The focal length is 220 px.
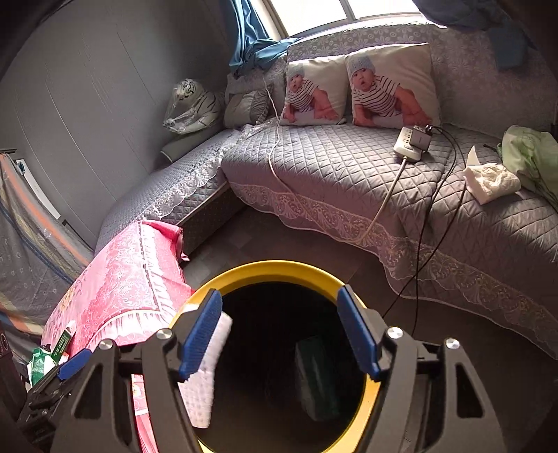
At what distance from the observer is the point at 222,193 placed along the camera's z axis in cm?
114.1

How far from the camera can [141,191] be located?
1329 millimetres

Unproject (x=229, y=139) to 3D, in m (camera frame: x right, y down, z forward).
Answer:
(-0.308, -0.607, 1.207)

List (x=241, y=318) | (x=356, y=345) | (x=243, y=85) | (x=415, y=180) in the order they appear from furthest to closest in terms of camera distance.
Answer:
(x=243, y=85) → (x=415, y=180) → (x=241, y=318) → (x=356, y=345)

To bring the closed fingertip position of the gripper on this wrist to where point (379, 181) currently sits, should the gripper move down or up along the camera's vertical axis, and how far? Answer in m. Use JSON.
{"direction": "up", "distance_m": 0.167}

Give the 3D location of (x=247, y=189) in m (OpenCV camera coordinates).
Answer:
(-0.146, -0.221, 0.962)

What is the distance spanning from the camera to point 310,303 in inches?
10.07

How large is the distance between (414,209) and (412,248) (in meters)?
0.097

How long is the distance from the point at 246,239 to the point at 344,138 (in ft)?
2.343

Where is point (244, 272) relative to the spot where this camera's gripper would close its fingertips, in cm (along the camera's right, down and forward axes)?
(-4.5, 0.9, 14.4)

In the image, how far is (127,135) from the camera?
1.374 m

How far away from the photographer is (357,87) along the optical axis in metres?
0.674

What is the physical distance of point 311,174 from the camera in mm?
591

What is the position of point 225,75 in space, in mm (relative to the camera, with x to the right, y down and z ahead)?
(-539, -1616, 1649)

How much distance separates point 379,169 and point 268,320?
1.431 ft

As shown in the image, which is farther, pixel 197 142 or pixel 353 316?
pixel 197 142

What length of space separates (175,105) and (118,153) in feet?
2.198

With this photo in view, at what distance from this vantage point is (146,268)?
42.3 cm

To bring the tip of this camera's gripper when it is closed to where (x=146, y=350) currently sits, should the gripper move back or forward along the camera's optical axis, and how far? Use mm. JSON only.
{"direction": "back", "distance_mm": 69}

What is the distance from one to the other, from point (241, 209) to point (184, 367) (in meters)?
1.261

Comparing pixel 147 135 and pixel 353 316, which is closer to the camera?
pixel 353 316

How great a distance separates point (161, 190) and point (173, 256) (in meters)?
0.614

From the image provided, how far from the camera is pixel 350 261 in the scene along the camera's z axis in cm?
78.0

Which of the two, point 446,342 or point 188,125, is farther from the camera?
point 188,125

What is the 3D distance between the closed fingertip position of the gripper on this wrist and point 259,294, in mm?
159

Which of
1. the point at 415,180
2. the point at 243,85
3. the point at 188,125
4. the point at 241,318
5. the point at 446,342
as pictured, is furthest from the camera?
the point at 188,125

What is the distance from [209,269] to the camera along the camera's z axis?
1.096 meters
